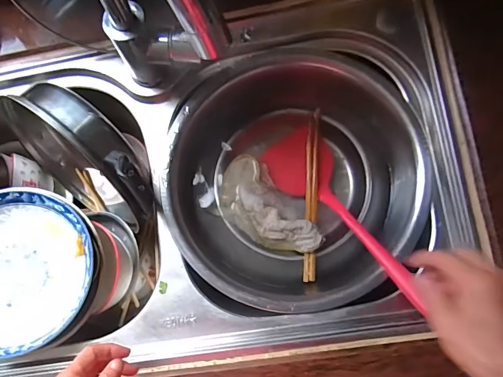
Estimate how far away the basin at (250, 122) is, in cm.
53.5
